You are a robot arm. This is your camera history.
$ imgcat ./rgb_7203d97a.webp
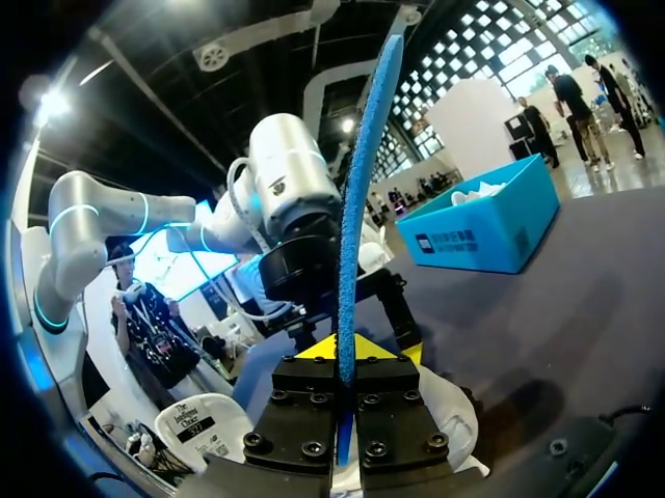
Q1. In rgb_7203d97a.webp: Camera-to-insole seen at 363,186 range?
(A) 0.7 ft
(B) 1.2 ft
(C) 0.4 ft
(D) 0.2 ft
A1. D

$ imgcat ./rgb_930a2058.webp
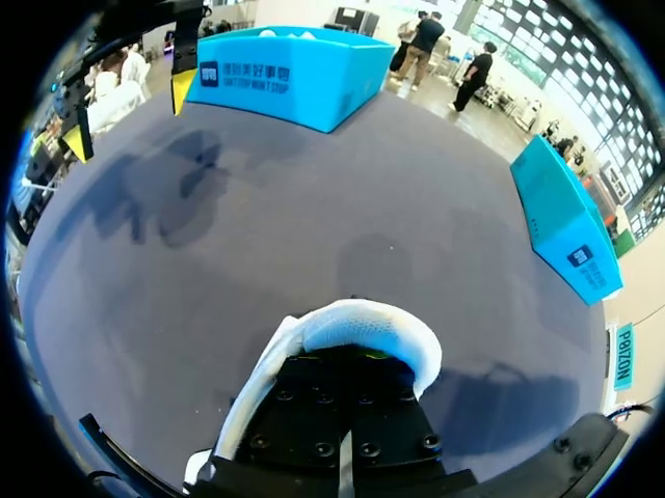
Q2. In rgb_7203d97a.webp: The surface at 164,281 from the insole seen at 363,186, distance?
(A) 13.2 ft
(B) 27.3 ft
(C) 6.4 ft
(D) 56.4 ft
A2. C

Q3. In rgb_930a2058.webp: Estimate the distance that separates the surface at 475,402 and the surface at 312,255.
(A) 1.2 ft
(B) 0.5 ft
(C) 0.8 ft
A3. C

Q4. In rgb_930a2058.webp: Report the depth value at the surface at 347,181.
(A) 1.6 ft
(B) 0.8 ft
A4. B

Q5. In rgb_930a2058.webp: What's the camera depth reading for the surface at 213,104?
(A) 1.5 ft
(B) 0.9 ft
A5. B

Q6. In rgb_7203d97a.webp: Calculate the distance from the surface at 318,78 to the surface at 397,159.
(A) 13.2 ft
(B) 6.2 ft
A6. A

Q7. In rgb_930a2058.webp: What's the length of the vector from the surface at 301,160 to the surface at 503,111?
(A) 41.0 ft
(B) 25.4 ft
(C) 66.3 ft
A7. B

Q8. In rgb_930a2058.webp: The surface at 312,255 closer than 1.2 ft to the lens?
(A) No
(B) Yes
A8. B

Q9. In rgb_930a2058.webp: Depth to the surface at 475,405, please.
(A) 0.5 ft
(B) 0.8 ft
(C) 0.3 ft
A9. A

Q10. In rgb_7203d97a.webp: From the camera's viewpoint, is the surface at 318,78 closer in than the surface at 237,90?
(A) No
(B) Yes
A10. A

